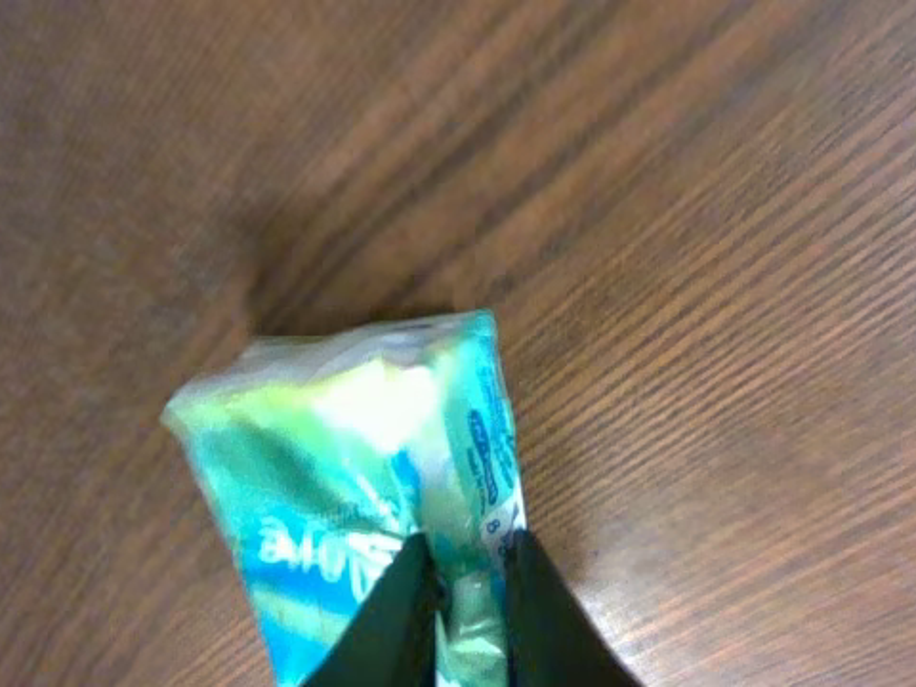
What is the current distance between the fingertips and the green packet located at [346, 436] in centimeters? Format: JSON
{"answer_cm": 2.8}
